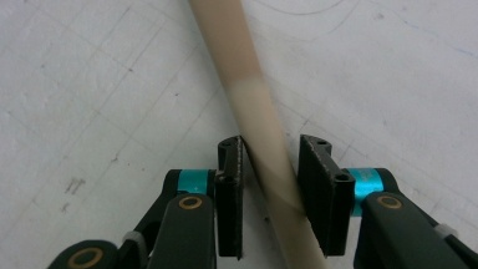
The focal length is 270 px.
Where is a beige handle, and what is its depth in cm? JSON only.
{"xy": [219, 14], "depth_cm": 9.6}
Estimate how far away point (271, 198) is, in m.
0.090
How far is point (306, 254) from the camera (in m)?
0.085
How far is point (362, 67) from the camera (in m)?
0.109
